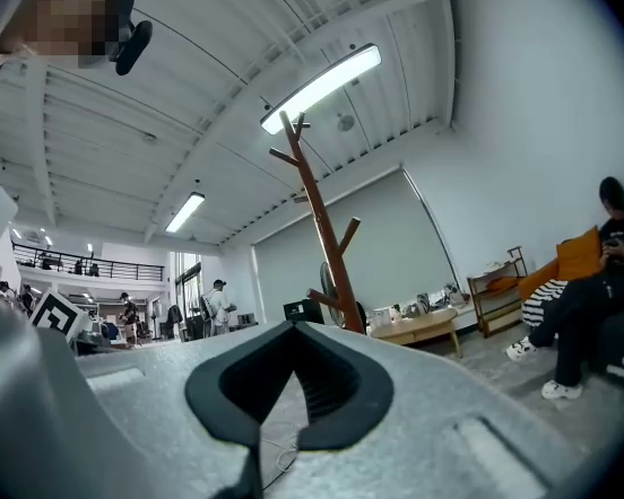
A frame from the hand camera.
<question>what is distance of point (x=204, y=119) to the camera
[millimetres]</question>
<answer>1282 millimetres.</answer>
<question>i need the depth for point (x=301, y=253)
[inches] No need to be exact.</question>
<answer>129 inches.</answer>
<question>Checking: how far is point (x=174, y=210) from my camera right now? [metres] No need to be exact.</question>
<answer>2.41 metres.</answer>
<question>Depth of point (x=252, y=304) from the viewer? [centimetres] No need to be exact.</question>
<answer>342 centimetres.</answer>
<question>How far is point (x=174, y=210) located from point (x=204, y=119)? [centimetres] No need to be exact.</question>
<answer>184 centimetres.</answer>
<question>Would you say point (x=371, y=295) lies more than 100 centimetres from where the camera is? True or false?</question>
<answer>True.</answer>
